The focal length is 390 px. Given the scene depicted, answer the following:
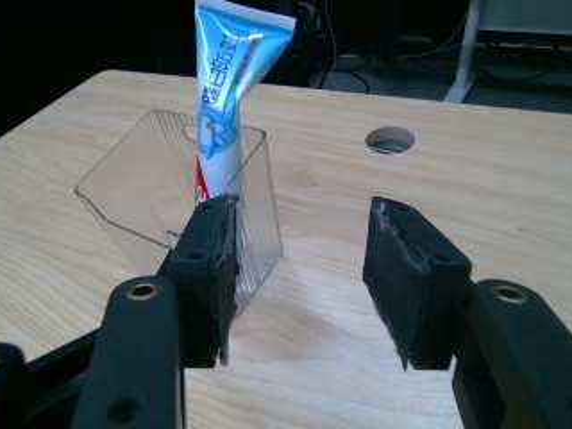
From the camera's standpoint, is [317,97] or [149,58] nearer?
[317,97]

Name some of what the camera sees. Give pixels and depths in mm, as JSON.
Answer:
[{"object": "container", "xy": [134, 179], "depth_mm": 299}, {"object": "tube", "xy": [227, 88], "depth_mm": 213}]

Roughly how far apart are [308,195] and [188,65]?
1392 mm

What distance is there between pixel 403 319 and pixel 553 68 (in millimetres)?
1975

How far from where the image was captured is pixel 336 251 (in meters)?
0.32

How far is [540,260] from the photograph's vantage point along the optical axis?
287mm

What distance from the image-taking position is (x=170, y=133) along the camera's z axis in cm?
30.5

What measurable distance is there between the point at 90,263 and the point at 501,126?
0.43m

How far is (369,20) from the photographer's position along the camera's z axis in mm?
1578

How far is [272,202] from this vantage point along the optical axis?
0.28 metres

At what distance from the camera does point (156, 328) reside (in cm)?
6.0

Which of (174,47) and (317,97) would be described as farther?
(174,47)

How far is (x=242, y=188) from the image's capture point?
24.1 centimetres

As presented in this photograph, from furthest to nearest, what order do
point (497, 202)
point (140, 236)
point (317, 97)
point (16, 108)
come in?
1. point (16, 108)
2. point (317, 97)
3. point (497, 202)
4. point (140, 236)

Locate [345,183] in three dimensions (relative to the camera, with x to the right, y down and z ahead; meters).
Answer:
(0.057, -0.030, 0.377)

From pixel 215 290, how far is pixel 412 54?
2.04 metres

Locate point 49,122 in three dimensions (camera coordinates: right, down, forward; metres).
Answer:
(-0.361, -0.140, 0.575)

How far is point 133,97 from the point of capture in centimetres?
59.1
